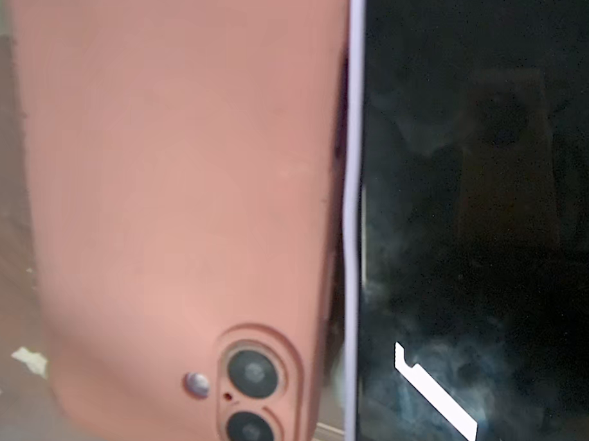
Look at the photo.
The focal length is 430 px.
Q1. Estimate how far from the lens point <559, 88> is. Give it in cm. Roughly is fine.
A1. 8

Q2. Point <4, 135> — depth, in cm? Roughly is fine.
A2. 15

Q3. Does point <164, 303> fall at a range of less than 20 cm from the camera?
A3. Yes

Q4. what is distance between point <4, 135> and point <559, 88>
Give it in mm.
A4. 150

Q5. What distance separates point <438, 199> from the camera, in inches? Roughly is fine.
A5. 4

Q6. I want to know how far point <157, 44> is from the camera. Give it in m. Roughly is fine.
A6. 0.11

